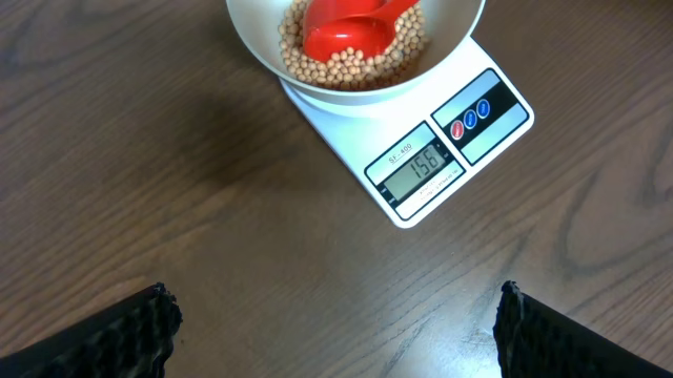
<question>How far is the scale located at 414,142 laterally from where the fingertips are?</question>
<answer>Right: 6.3 centimeters</answer>
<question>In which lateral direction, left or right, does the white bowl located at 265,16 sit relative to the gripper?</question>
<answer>Left</answer>
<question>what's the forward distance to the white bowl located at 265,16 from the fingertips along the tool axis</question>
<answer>22.4 centimeters</answer>
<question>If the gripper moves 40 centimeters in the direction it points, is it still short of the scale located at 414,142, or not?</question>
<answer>No</answer>
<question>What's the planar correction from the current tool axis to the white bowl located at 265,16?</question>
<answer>Left: 5.7 centimeters, up: 7.7 centimeters</answer>
